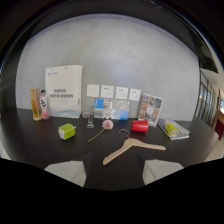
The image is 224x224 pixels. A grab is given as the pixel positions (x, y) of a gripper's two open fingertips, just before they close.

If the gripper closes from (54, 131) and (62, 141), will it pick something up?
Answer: No

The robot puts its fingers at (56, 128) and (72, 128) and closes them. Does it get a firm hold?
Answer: No

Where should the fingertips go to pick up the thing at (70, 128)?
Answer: [[58, 132], [75, 132]]

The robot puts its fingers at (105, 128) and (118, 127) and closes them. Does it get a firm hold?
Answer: No

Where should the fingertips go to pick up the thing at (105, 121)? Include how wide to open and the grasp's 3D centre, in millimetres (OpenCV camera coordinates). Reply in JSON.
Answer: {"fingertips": [[100, 124], [115, 127]], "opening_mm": 90, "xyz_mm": [-26, 78, 507]}

